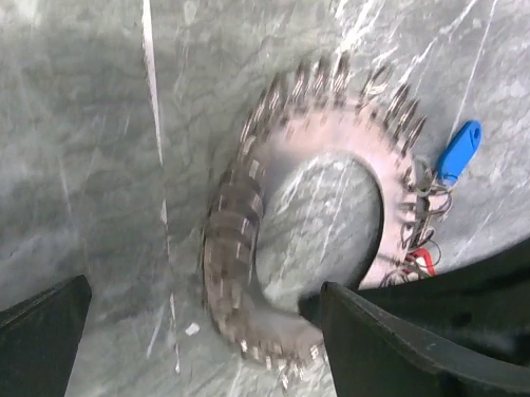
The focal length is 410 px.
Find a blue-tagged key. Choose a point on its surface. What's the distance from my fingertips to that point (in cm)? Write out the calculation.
Where the fingertips would meet: pixel (201, 287), depth: about 14.9 cm
Blue-tagged key: pixel (465, 145), depth: about 25.2 cm
Ahead = object depth - fingertip depth = 25.2 - 14.9 = 10.3 cm
Right of the fingertips: about 15.8 cm
Down from the fingertips: about -7.5 cm
Straight-line distance = sqrt(ahead^2 + right^2 + down^2) = sqrt(10.3^2 + 15.8^2 + (-7.5)^2) = 20.3 cm
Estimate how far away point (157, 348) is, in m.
0.179
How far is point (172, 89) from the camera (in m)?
0.151
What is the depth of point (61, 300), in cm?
12.6
